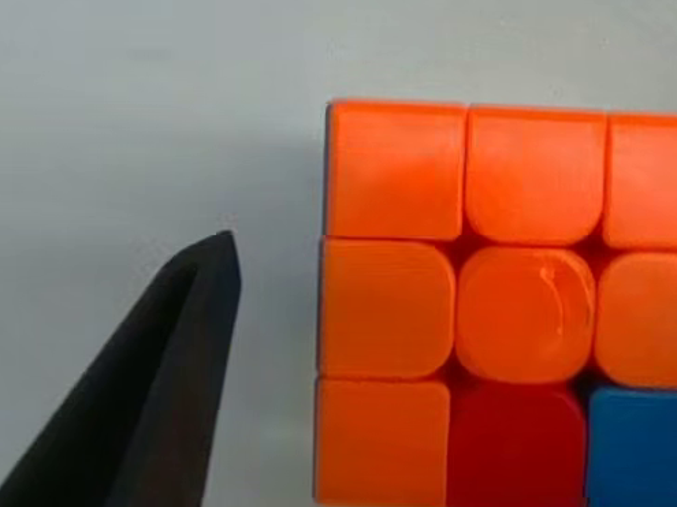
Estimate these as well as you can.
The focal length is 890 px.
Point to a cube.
(524, 310)
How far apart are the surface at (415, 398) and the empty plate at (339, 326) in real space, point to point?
I can't find the empty plate in this picture.
